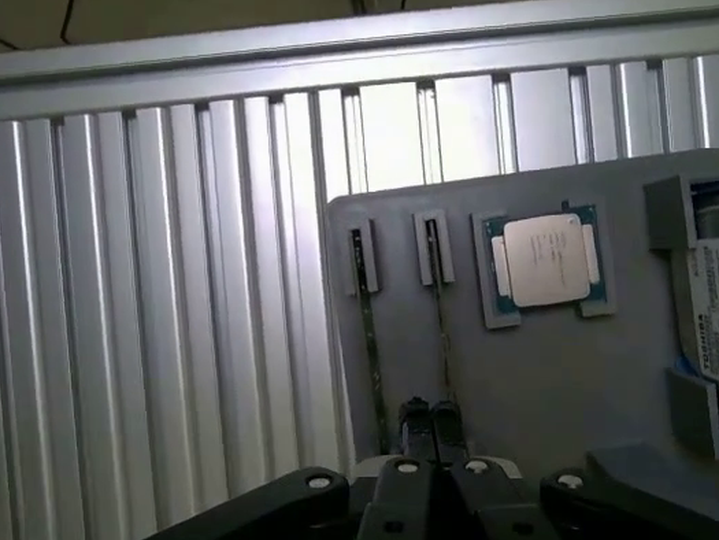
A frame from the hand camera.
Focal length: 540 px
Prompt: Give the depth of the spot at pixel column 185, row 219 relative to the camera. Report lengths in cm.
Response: 29.7 centimetres.

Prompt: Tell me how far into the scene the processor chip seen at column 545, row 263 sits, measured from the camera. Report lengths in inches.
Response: 10.0 inches.

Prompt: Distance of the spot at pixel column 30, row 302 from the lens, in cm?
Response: 30.4 centimetres.

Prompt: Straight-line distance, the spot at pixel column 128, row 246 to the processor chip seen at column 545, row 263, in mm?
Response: 220 millimetres.

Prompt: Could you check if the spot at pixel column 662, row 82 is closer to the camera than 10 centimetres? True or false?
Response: False.

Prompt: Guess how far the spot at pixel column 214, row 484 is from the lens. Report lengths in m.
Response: 0.295 metres.

